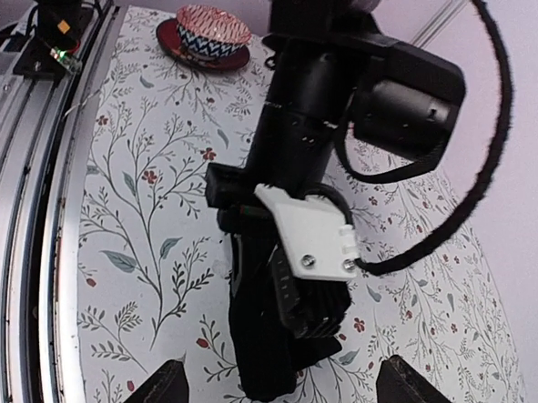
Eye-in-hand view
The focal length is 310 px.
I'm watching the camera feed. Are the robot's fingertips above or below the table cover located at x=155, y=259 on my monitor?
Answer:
below
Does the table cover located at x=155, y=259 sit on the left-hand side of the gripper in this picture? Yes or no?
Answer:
yes
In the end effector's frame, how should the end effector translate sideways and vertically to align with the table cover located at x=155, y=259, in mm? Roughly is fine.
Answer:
108mm to the left / 54mm down
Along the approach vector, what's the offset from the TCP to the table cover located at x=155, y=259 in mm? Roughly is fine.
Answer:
around 151mm
